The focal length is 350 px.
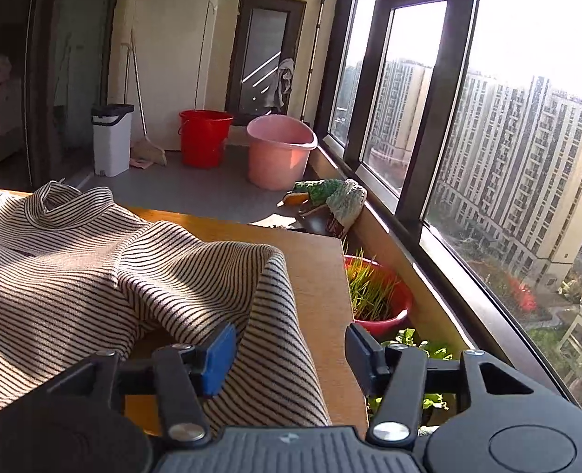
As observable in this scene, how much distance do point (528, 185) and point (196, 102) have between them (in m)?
2.059

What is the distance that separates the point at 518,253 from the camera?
75.3 centimetres

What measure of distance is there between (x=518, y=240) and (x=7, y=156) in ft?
8.727

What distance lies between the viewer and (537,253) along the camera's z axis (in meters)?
0.690

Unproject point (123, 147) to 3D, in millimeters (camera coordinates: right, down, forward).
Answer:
(-977, -531, 1807)

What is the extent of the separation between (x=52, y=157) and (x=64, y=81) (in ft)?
2.162

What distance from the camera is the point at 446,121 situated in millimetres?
1019

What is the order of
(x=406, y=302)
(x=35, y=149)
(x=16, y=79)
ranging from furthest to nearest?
1. (x=16, y=79)
2. (x=35, y=149)
3. (x=406, y=302)

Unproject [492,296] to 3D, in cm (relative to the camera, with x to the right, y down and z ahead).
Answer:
(56.4, 16.4, 83.5)

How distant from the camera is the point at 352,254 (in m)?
1.440

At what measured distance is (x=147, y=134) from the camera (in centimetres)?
208.2

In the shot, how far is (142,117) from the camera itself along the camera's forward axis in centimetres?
194.8

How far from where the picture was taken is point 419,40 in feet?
3.958

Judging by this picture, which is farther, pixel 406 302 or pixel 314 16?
pixel 314 16

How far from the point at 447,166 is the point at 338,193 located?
569mm

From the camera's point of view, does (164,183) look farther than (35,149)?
Yes

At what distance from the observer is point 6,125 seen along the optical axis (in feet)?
5.012
